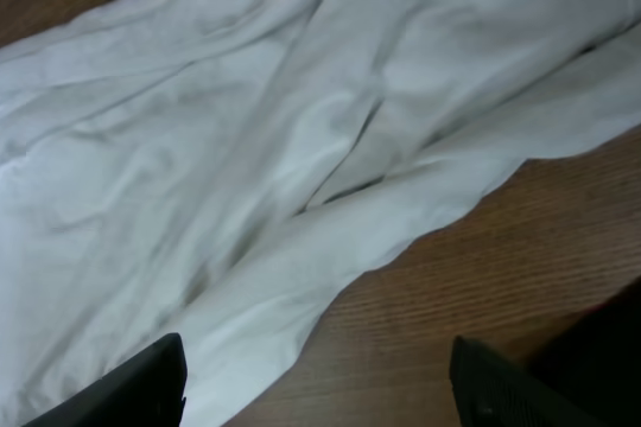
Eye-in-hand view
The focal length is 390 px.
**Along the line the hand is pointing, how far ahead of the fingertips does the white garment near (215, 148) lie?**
~128 millimeters

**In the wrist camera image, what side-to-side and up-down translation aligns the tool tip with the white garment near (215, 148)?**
60 millimeters to the left, 17 millimeters up

